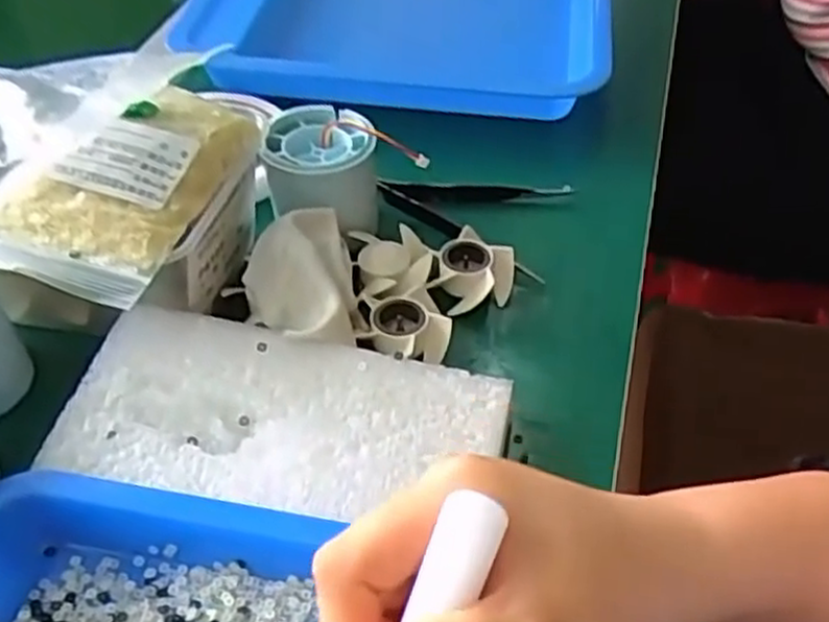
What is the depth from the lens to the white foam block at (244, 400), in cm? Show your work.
Opposite edges: (80, 379), (498, 452)
True size parallel to the image plane ≈ 16.4 cm
Size in pixels = sqrt((498 - 80)^2 + (452 - 379)^2) = 424 px
Focal length ≈ 810 px
Depth = focal length * true size / size in pixels = 810 * 16.4 / 424 = 31.3 cm
